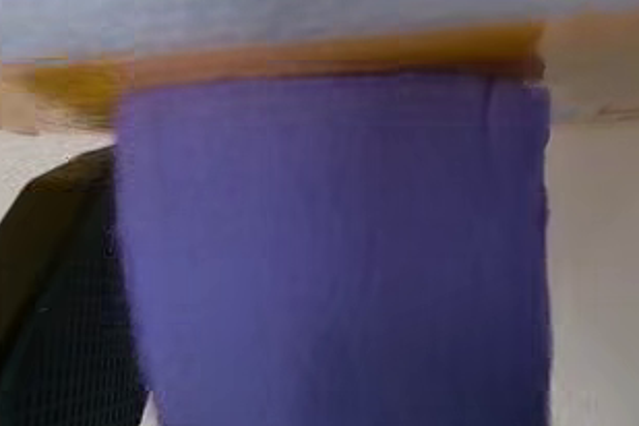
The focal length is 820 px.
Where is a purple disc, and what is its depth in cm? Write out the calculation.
Location: (340, 321)
Edges: (133, 331), (549, 331)
Span in pixels = 549 - 133 = 416 px
Physical span ~ 3.3 cm
Distance from the camera = focal length * physical span / span in pixels = 820 * 3.3 / 416 = 6.5 cm
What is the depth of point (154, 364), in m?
0.06
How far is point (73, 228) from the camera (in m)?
0.07
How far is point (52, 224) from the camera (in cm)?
7.3
